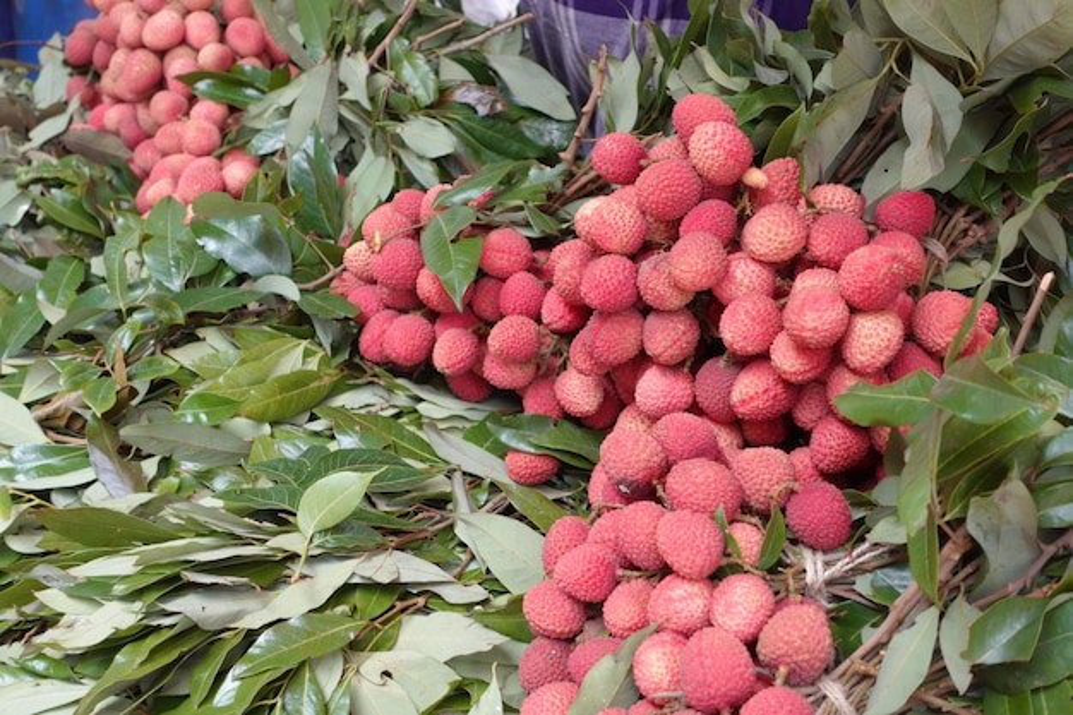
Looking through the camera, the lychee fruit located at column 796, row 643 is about 61.8 centimetres away.
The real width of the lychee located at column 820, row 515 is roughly 3.2 centimetres.
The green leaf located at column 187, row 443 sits 82.5 centimetres from the camera.
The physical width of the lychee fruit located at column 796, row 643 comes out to 3.2 centimetres.
